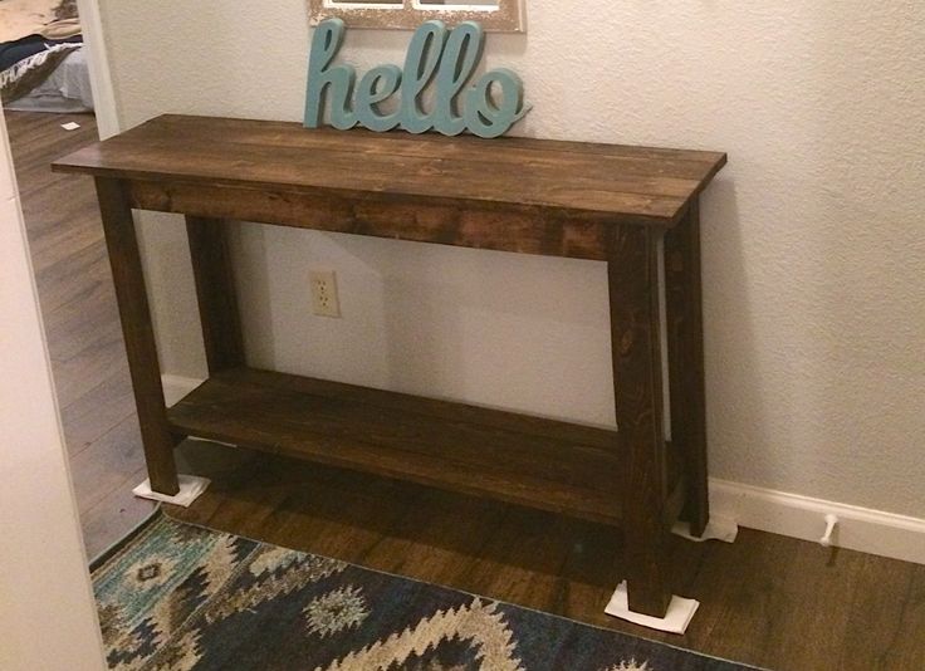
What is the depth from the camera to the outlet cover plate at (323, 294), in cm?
247.9
